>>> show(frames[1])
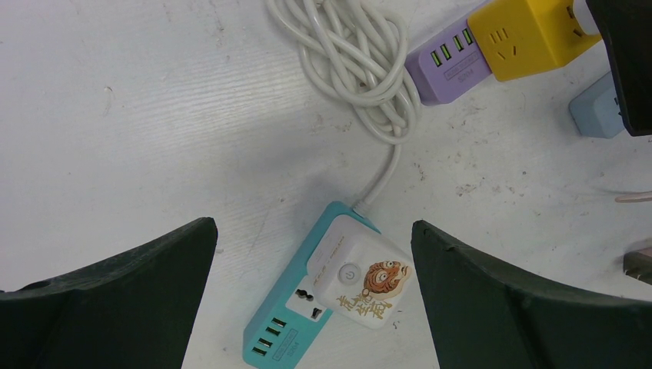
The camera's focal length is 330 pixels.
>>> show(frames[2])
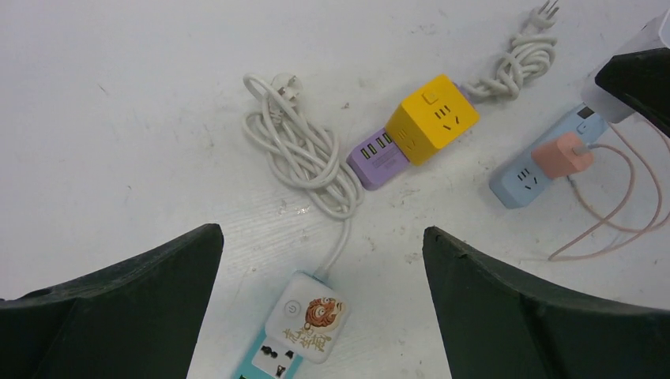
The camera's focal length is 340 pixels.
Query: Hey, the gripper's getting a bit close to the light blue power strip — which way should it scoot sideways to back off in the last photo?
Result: Left
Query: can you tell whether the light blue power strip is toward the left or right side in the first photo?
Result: Right
